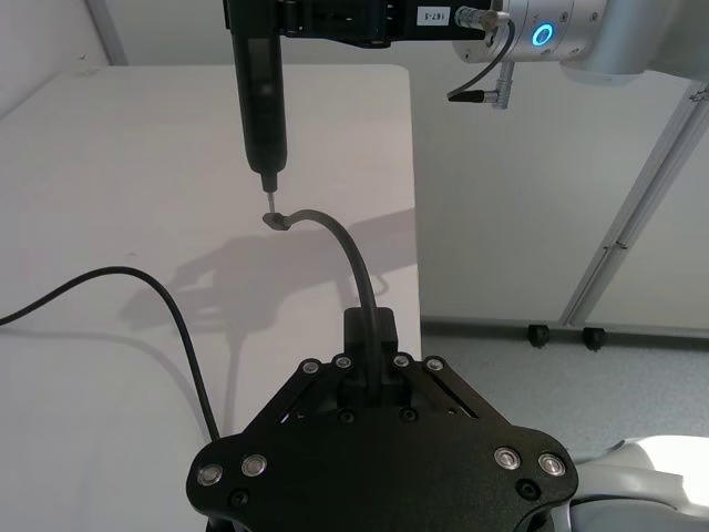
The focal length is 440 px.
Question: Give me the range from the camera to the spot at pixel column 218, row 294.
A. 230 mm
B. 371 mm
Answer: B

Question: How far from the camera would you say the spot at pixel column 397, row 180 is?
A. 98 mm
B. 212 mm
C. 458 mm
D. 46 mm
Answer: C

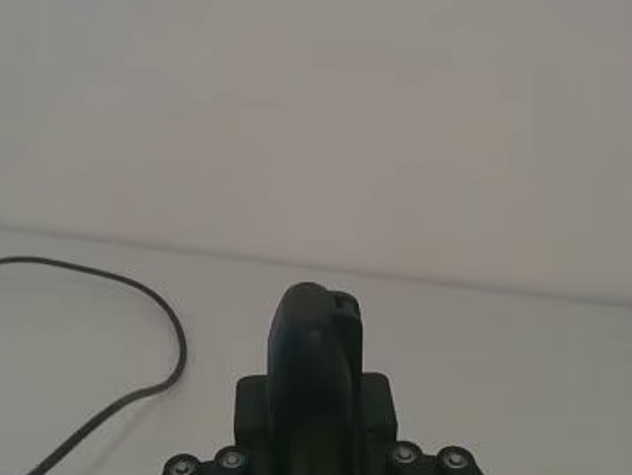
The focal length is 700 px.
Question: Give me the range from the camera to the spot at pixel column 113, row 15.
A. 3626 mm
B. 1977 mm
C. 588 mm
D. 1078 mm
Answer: C

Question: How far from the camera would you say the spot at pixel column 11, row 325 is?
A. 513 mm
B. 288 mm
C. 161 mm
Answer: A

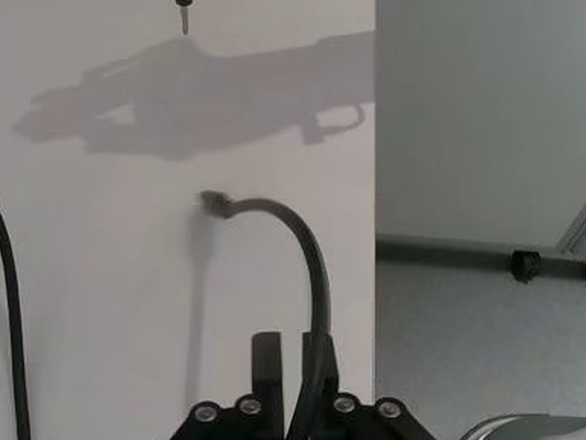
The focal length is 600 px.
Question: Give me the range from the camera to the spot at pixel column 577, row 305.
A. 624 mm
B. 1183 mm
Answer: B

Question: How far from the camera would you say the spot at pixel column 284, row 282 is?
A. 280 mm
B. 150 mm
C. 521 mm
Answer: A

